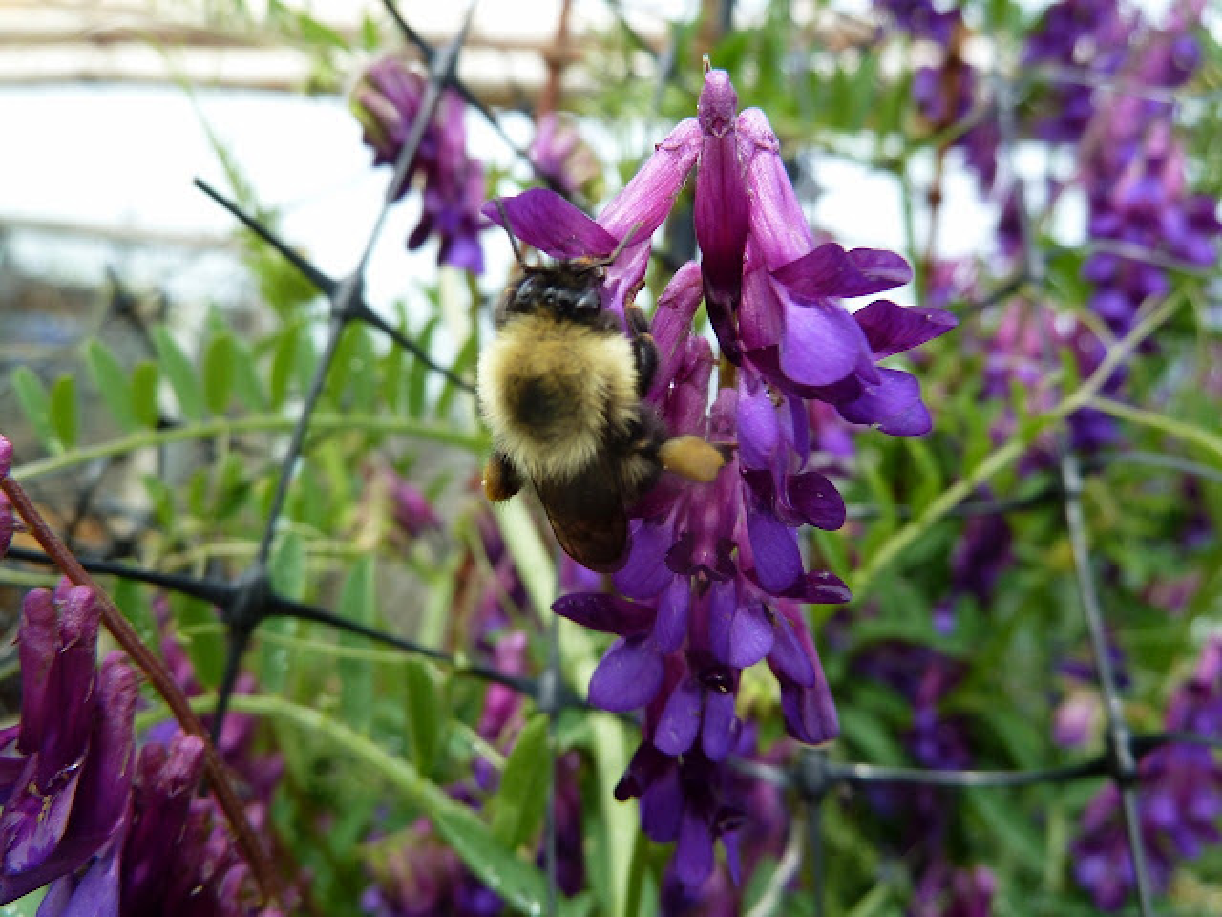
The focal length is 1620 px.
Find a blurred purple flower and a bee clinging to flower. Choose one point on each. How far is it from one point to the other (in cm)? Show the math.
Blurred purple flower: at (432, 161), depth ≈ 10.7 cm
Bee clinging to flower: at (579, 407), depth ≈ 6.9 cm
Offset across the image ≈ 2.0 cm
Depth offset = 10.7 - 6.9 = 3.8 cm
Total distance = √(offset across the image² + depth offset²) = √(2.0² + 3.8²) = 4.3 cm
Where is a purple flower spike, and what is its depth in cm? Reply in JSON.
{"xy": [764, 438], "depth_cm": 6.1}
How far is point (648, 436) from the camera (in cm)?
6.8
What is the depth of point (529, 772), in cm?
8.7
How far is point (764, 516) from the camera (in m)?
0.063
